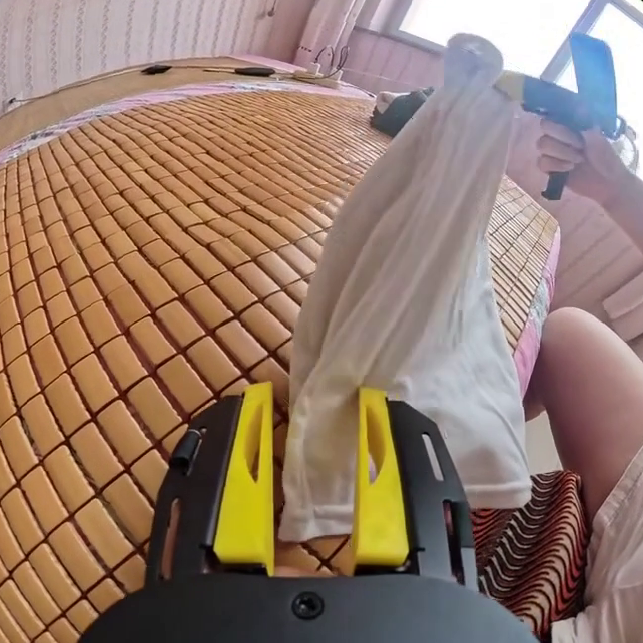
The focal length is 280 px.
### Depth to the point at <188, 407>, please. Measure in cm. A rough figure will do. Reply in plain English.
By my estimate, the point at <188, 407> is 15 centimetres from the camera.

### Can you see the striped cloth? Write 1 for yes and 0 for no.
1

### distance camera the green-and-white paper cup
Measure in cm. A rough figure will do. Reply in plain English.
The camera can't see the green-and-white paper cup from here.

